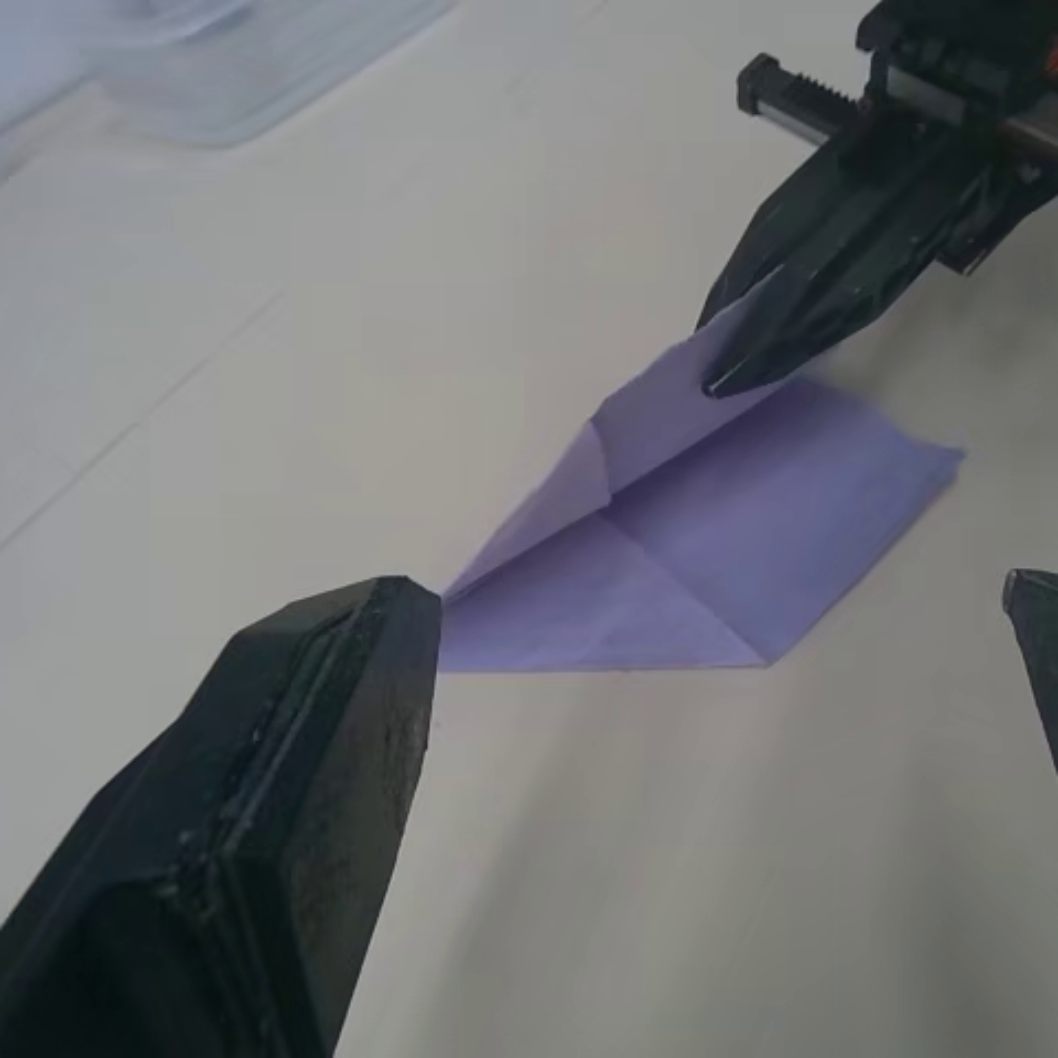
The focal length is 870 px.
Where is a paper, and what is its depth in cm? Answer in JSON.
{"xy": [699, 527], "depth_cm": 21.4}
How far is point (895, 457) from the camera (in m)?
0.22
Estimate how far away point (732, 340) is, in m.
0.18
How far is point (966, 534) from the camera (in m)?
0.20
